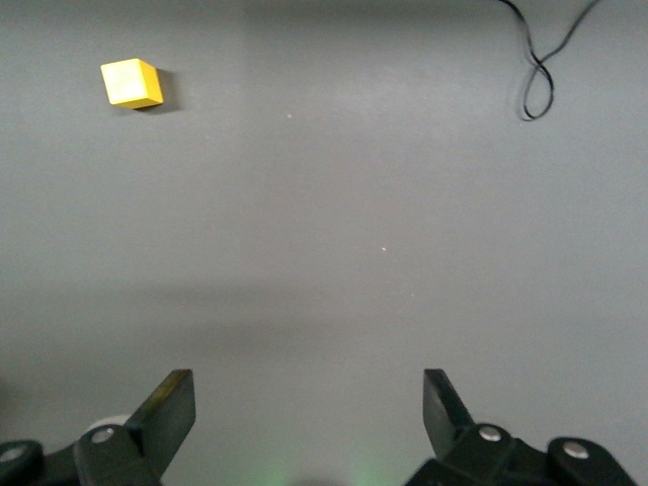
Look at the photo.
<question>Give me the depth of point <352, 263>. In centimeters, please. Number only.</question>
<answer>58.6</answer>
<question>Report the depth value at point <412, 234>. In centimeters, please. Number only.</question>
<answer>57.5</answer>
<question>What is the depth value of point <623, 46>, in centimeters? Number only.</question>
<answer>51.9</answer>
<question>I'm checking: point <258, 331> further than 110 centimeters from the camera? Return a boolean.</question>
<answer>False</answer>
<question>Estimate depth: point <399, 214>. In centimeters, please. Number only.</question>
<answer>57.0</answer>
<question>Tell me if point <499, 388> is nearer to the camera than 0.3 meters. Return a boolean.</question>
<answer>False</answer>
